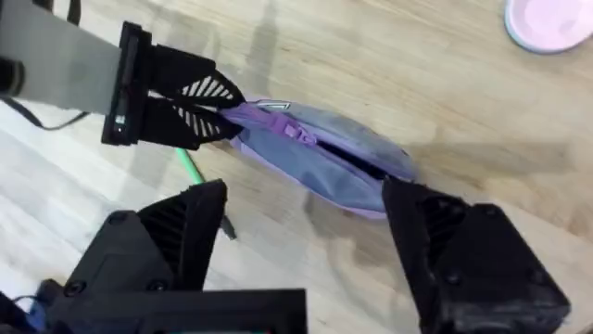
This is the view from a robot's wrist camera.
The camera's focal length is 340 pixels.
**Question:** Depth-wise, which is further back, point [31, 288] or point [482, 125]?
**Answer:** Point [31, 288] is deeper.

**Question:** Depth-wise, which is further back, point [359, 302] or point [132, 270]?
**Answer:** Point [359, 302] is deeper.

**Question:** Depth-wise, which is further back, point [310, 311] or point [429, 213]?
**Answer:** Point [310, 311] is deeper.

**Question:** Work out how far point [346, 303] is from the camera's viewpoint.
**Answer:** 0.383 metres or so.

**Question:** How far would I have to move to get from point [31, 288] to point [132, 270] in a straight line?
**Answer:** I get 0.546 metres.

